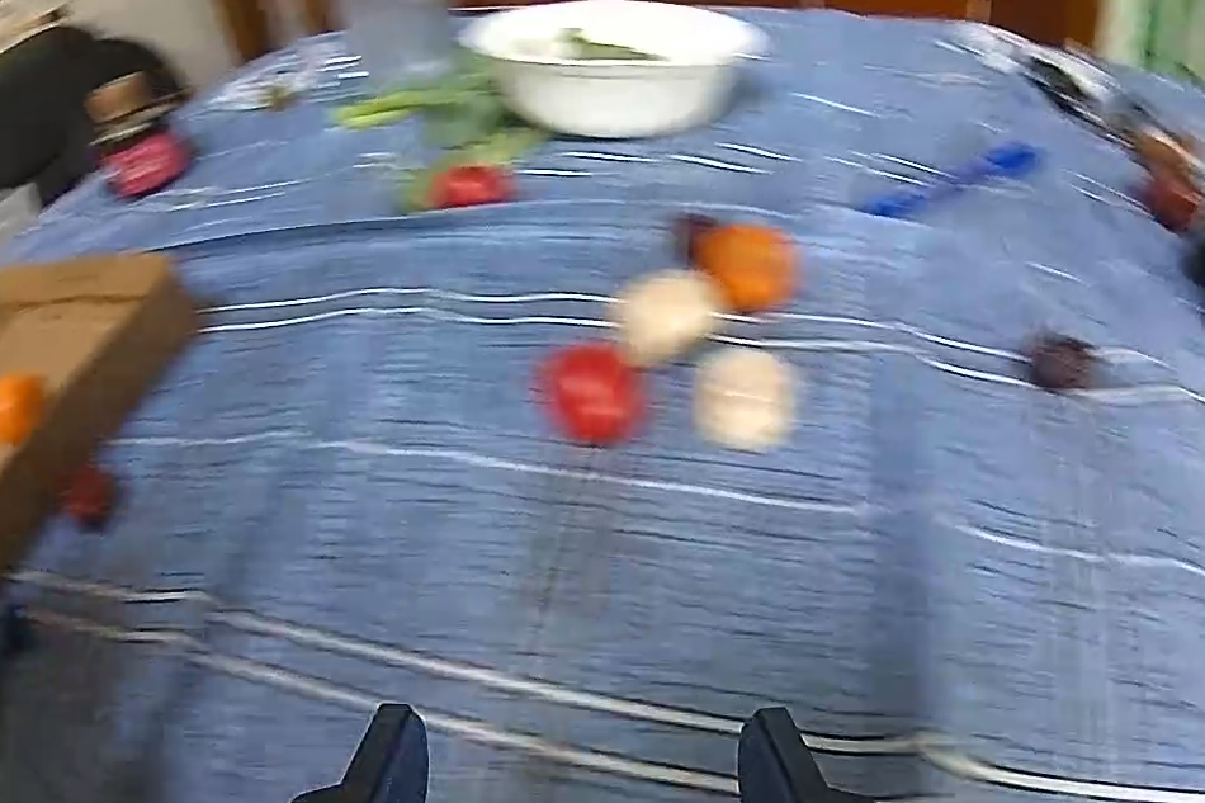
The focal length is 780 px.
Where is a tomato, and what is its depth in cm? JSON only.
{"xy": [592, 392], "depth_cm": 22.7}
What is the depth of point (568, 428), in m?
0.23
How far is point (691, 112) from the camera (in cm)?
36.0
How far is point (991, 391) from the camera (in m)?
0.23
